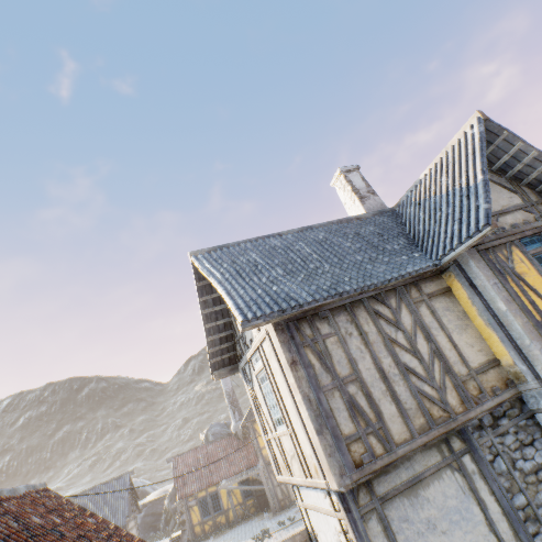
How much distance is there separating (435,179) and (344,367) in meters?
6.23

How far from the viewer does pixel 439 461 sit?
739 cm

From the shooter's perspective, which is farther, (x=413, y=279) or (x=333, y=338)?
(x=413, y=279)

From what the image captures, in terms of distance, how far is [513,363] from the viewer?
308 inches

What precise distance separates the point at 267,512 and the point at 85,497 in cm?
1427

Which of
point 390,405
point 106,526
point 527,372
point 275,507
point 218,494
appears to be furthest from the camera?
point 218,494

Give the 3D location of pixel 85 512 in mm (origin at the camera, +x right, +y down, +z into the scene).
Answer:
(-4300, 5533, 8362)

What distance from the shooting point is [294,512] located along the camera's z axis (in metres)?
23.9

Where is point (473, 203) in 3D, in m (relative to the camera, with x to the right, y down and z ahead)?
(4.35, -1.47, 7.72)

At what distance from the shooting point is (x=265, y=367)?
8231 mm

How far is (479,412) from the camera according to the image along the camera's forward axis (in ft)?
24.2

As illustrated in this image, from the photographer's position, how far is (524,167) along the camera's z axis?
9453 mm

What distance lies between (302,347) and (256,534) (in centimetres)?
2015

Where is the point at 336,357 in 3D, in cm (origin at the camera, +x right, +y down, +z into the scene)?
(129, 170, 721)

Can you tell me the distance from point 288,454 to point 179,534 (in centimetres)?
2650

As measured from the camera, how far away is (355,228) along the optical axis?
11063mm

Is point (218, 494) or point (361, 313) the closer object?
point (361, 313)

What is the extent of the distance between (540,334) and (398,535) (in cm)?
474

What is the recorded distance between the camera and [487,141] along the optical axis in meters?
9.36

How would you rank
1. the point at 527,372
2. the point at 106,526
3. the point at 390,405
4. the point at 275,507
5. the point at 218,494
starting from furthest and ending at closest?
the point at 218,494 > the point at 275,507 > the point at 106,526 > the point at 527,372 > the point at 390,405

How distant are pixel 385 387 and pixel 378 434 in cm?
88

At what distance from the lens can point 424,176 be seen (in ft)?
35.4
